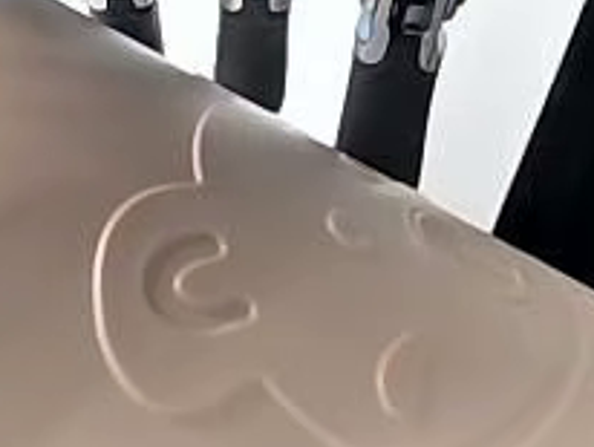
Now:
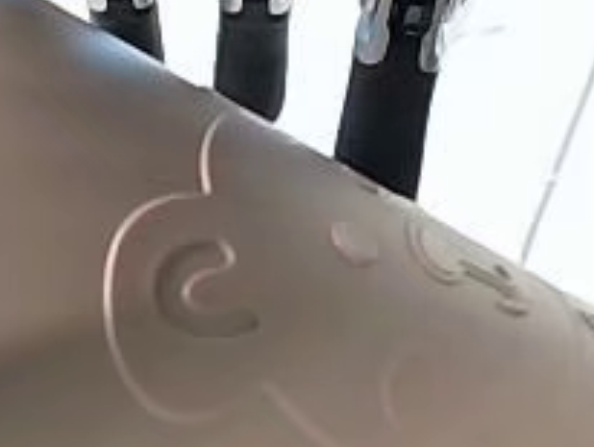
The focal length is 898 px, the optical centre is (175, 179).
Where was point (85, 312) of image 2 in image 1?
moved
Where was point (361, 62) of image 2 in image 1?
on the gripper
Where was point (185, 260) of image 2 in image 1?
moved
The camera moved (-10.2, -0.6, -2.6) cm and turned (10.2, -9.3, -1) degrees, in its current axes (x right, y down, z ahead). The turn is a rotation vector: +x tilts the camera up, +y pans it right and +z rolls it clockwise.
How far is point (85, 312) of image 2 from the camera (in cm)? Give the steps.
Match in image 1: it moved, so can't triangulate
Depth by eye ≈ 8.4 cm
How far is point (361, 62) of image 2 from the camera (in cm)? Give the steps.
Match in image 1: it moves with the camera, so can't triangulate
Depth by eye ≈ 15.5 cm
